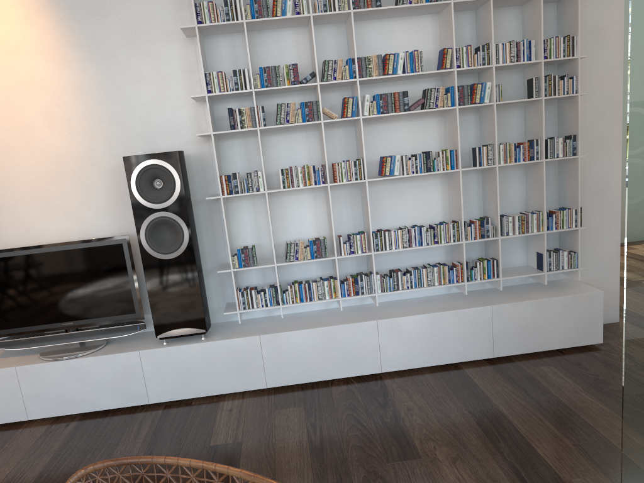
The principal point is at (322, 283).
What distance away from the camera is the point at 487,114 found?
10.1 feet

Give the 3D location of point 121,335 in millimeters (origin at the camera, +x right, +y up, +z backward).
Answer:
(-1115, -290, -3087)

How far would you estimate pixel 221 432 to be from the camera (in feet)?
8.72

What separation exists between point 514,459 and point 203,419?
1492mm

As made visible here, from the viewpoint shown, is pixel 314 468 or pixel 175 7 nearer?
pixel 314 468

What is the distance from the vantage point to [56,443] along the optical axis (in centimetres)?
273

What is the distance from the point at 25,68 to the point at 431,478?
9.31 feet

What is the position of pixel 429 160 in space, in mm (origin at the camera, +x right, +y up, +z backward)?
(583, 666, -3005)

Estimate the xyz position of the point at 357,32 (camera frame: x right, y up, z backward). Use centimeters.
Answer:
(19, 137, -303)

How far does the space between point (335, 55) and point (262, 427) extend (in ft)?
6.58

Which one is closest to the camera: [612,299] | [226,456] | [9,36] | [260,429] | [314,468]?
[314,468]

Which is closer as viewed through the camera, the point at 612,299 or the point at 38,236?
the point at 38,236

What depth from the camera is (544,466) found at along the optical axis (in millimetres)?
2112

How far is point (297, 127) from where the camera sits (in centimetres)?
311

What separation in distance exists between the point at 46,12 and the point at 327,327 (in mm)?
2196

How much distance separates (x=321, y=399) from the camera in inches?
114

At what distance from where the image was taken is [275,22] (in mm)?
2835

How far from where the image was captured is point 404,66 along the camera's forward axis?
2.92m

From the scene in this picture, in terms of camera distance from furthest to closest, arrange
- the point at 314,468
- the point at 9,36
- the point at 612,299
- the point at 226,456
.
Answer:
the point at 612,299, the point at 9,36, the point at 226,456, the point at 314,468

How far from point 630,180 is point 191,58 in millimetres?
2540

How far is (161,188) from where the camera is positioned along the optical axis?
2.84 m

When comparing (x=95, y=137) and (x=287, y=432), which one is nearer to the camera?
(x=287, y=432)

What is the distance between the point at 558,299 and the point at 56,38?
304 cm
